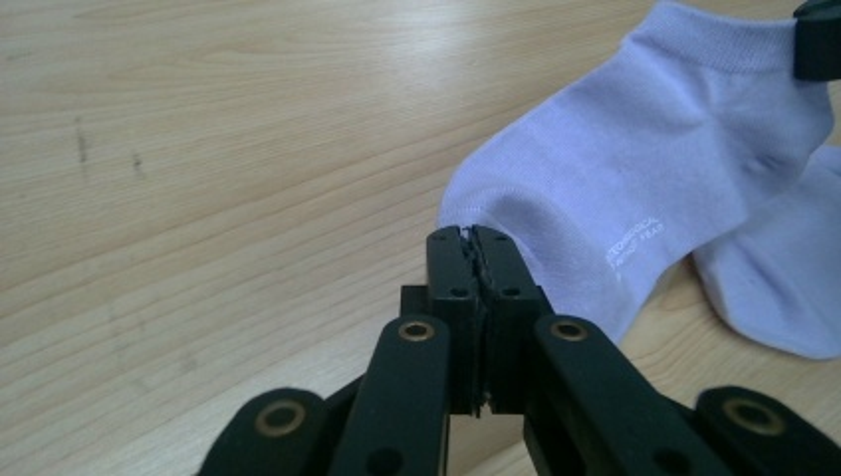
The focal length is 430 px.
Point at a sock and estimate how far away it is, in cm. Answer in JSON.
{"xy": [643, 161], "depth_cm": 16.1}
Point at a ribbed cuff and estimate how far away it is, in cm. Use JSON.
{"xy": [736, 44], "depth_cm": 14.4}
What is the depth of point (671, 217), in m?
0.164
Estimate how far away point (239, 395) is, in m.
0.154
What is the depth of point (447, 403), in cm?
6.2
